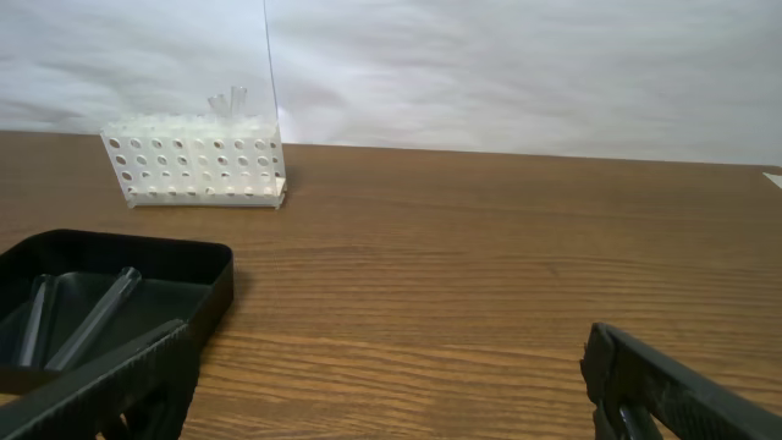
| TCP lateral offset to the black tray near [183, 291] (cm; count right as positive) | -18.4 |
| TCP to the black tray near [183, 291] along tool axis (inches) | 7.9 |
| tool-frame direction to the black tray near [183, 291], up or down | down |
